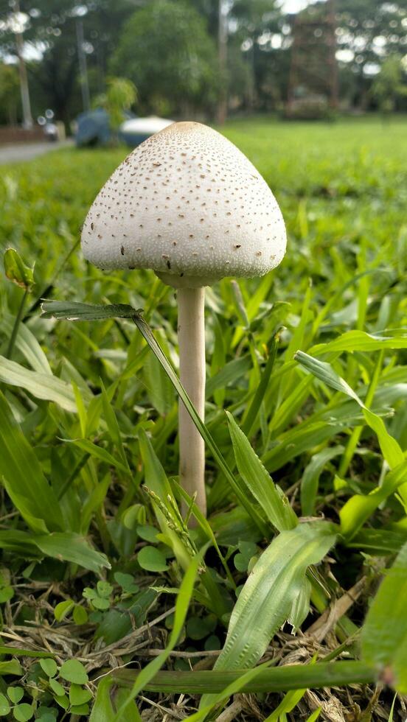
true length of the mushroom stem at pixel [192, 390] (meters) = 0.088
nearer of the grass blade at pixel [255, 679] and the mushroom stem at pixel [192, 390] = grass blade
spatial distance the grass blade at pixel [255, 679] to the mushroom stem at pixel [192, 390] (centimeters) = 11.1
